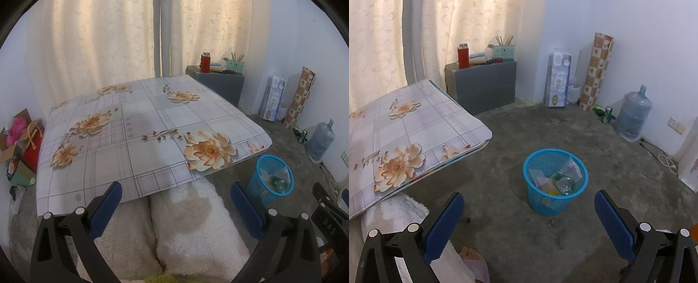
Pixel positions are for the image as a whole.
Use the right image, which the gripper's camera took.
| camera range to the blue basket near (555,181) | 69.8 centimetres |
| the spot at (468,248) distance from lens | 53.1 centimetres |
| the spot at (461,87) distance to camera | 111.0 centimetres |
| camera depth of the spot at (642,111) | 100.4 centimetres |
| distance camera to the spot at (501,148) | 100.9 centimetres |
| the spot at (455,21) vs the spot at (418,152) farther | The spot at (455,21) |
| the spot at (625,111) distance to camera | 113.2 centimetres |
